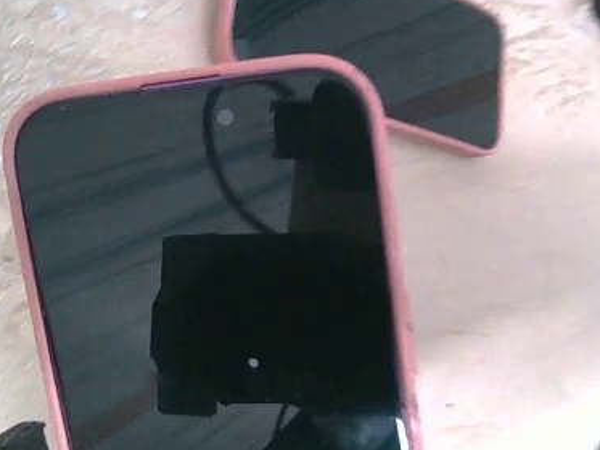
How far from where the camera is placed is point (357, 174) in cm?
11.7

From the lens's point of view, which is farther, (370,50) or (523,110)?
(523,110)

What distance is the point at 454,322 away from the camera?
29.0cm

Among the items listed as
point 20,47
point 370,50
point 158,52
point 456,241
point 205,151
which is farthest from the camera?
point 456,241

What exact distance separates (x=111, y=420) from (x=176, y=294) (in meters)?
0.027

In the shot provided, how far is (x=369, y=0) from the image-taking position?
0.264 metres

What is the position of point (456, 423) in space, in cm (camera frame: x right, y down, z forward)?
(7.2, 9.2, 28.6)

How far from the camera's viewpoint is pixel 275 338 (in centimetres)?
12.4

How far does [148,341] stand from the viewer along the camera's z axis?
0.408 feet

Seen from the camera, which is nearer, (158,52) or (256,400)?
(256,400)

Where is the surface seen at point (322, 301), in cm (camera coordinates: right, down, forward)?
(0.4, 1.5, 12.2)

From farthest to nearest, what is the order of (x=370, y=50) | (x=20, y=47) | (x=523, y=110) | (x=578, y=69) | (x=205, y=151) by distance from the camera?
(x=578, y=69)
(x=523, y=110)
(x=370, y=50)
(x=20, y=47)
(x=205, y=151)

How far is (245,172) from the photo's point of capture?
119 millimetres

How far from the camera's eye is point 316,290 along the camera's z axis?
12.2 centimetres

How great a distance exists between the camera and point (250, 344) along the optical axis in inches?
4.91

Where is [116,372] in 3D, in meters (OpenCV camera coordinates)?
(-0.036, 0.029, 0.123)

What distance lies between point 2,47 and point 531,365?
0.899 ft

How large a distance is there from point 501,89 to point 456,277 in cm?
9.6

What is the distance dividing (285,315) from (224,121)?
1.54 inches

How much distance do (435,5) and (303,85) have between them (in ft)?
0.636

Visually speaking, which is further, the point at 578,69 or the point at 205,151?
the point at 578,69

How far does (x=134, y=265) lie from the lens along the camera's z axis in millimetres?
123

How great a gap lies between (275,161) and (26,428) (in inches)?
2.38
